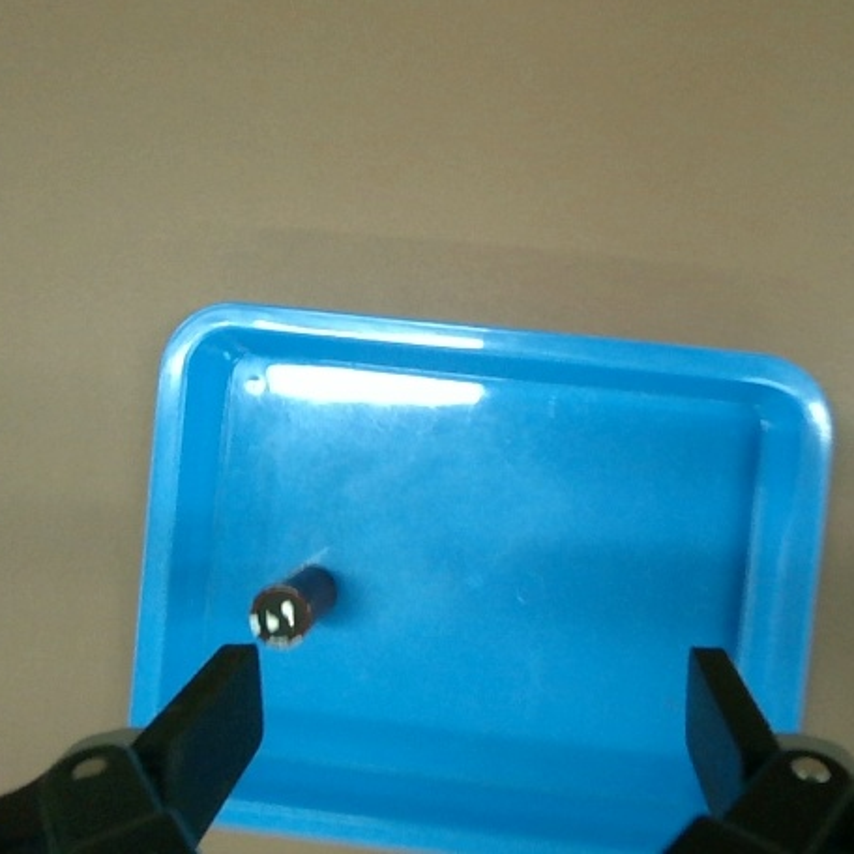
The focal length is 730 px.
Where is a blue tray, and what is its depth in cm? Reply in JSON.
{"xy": [553, 499], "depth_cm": 38.5}
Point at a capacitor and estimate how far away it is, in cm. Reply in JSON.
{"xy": [291, 609], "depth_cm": 34.3}
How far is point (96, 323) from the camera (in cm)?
39.2
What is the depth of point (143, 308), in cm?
39.1
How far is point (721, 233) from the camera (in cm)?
38.0
